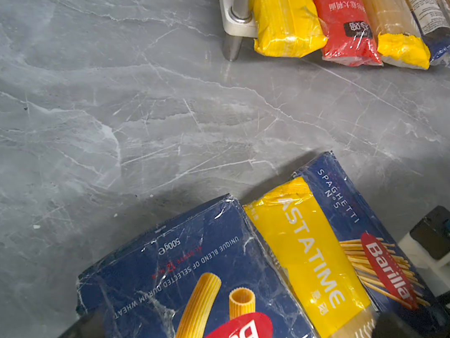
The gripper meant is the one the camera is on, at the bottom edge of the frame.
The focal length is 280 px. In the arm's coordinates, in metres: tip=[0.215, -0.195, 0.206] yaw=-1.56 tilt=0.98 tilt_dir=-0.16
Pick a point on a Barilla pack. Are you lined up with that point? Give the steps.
Barilla pack: pixel (397, 289)
Spot straight below the gripper: (201, 326)
Gap right in the picture ≈ 0.204 m
Gap up in the picture ≈ 0.030 m
Picture right, in the arm's axes = (cos(yaw), sin(yaw)) = (cos(-1.56), sin(-1.56)) = (0.011, -1.000)
Picture up, in the arm's axes = (-sin(yaw), cos(yaw)) = (1.000, 0.011)
Move = gap right × picture right + gap up × picture up = 0.204 × (0.011, -1.000) + 0.030 × (1.000, 0.011) = (0.032, -0.204) m
New position = tip + move = (0.215, -0.195) + (0.032, -0.204) = (0.247, -0.399) m
Length of the move = √(0.032² + (-0.204)²) = 0.206 m
Lined up (within 0.02 m)? 0.206 ≥ 0.02, so no
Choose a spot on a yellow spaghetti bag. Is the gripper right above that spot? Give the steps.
Yellow spaghetti bag: pixel (286, 15)
Spot straight below the gripper: (201, 326)
Gap right in the picture ≈ 0.074 m
Gap up in the picture ≈ 0.297 m
Picture right, in the arm's axes = (cos(yaw), sin(yaw)) = (cos(-1.56), sin(-1.56)) = (0.011, -1.000)
Picture up, in the arm's axes = (-sin(yaw), cos(yaw)) = (1.000, 0.011)
Move = gap right × picture right + gap up × picture up = 0.074 × (0.011, -1.000) + 0.297 × (1.000, 0.011) = (0.298, -0.071) m
New position = tip + move = (0.215, -0.195) + (0.298, -0.071) = (0.513, -0.266) m
Length of the move = √(0.298² + (-0.071)²) = 0.306 m
Lined up (within 0.02 m)? 0.306 ≥ 0.02, so no
